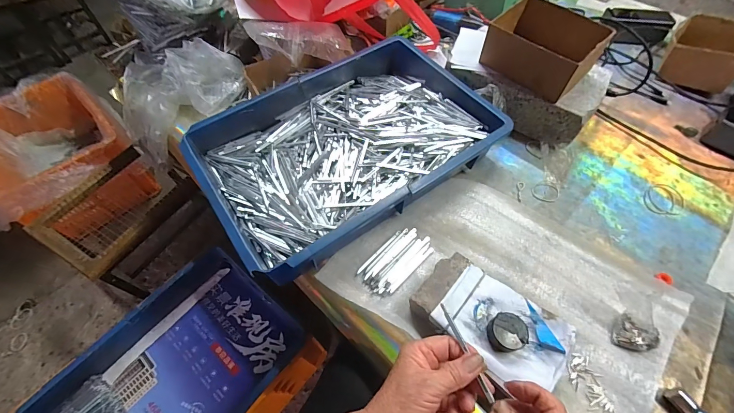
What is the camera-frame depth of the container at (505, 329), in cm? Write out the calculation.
Edges: (486, 332), (529, 332)
True size parallel to the image plane ≈ 4.7 cm
Size in the image = 529 - 486 = 43 px
Focal length ≈ 330 px
Depth = focal length * true size / size in the image = 330 * 4.7 / 43 = 36.1 cm
